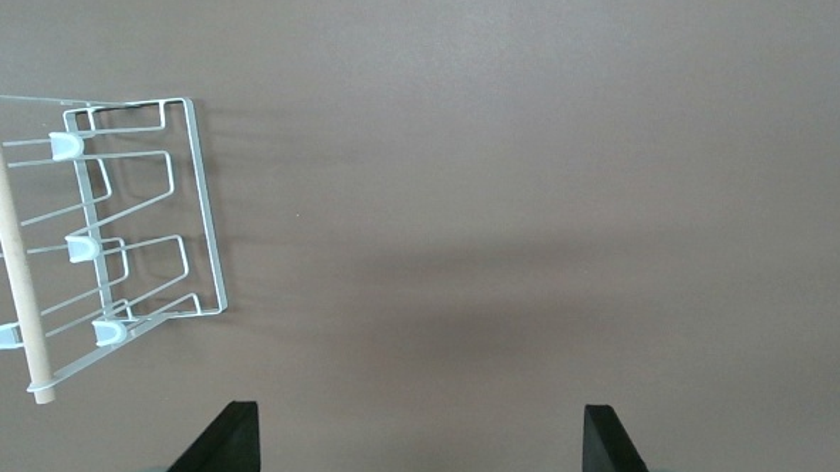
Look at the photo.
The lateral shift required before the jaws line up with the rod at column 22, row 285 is thirty-two centimetres to the left.
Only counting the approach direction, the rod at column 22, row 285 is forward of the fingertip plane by twenty-five centimetres.
